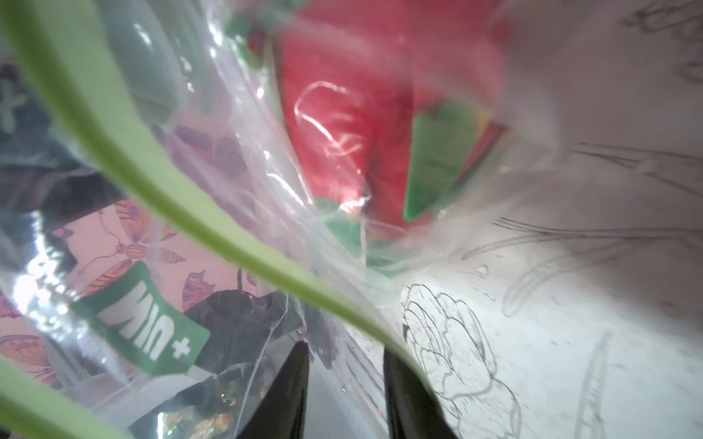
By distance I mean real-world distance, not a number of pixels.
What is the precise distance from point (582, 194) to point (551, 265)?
1.24 inches

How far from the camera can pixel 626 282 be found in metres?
0.092

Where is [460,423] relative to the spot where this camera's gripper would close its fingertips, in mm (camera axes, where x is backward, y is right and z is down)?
(-77, 80, 85)

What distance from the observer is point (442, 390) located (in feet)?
0.592

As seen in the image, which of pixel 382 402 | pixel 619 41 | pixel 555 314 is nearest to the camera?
pixel 619 41

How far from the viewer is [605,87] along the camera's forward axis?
0.087 meters

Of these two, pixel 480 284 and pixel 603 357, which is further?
pixel 480 284

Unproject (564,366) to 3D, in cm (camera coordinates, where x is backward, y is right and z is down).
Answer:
(-11.3, 10.1, 6.5)

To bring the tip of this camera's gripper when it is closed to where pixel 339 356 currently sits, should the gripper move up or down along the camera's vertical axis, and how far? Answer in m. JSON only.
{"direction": "down", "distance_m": 0.119}

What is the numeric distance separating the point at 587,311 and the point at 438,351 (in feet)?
0.320

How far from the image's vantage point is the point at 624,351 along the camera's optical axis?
0.315 ft

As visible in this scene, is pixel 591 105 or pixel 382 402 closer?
pixel 591 105

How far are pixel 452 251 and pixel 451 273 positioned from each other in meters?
0.014

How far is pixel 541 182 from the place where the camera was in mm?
107

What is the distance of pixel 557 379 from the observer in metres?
0.117

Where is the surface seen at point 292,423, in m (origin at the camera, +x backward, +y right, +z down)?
(-0.073, -0.016, 0.058)

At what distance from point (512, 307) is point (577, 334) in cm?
2.5

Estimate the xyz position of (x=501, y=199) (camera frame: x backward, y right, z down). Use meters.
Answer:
(-0.122, 0.077, -0.007)

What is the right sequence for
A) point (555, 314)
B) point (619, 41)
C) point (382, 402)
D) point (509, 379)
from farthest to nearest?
point (382, 402)
point (509, 379)
point (555, 314)
point (619, 41)

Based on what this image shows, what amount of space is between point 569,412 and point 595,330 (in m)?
0.043

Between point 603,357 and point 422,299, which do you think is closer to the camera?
point 603,357

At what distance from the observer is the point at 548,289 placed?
0.113 metres

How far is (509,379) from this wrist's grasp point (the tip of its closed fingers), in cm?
10.5

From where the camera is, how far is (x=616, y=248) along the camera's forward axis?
92 millimetres

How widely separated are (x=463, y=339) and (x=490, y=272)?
5.0 centimetres

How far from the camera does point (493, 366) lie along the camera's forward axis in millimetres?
143
